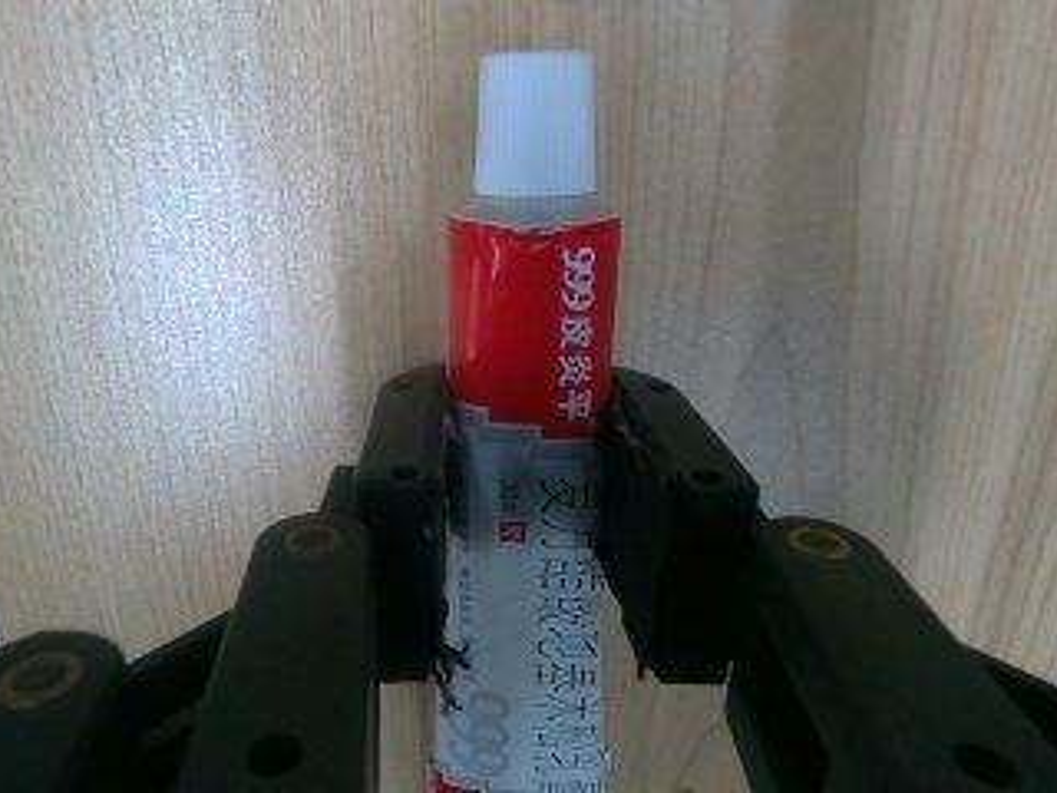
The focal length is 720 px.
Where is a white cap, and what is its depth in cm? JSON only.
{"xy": [540, 127], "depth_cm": 6.9}
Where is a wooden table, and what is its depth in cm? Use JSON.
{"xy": [163, 249], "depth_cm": 10.0}
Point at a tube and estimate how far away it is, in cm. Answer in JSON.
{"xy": [526, 282], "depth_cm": 7.3}
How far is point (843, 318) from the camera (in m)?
0.110
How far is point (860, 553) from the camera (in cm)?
6.9
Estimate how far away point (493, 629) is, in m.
0.090
